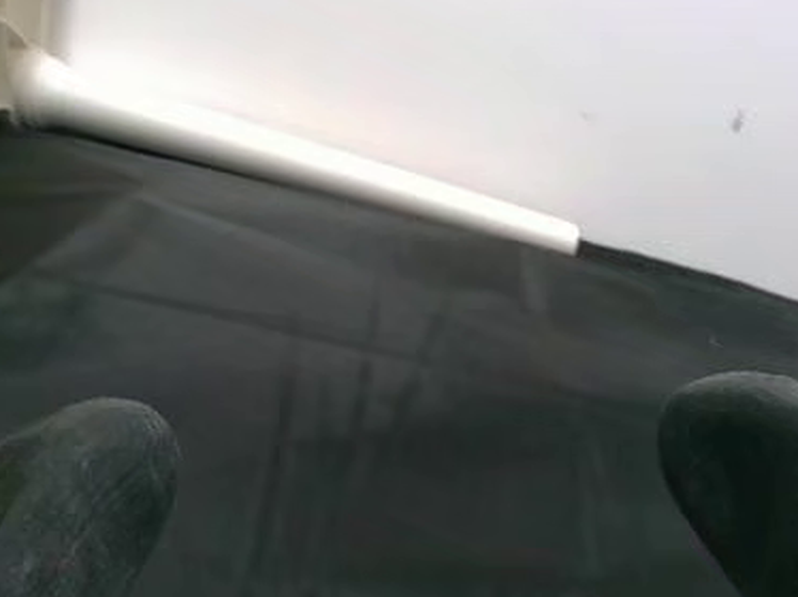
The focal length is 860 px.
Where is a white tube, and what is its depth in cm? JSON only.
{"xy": [122, 114], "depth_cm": 55.0}
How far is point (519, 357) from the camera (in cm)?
40.9
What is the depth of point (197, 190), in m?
0.511
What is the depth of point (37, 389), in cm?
26.5
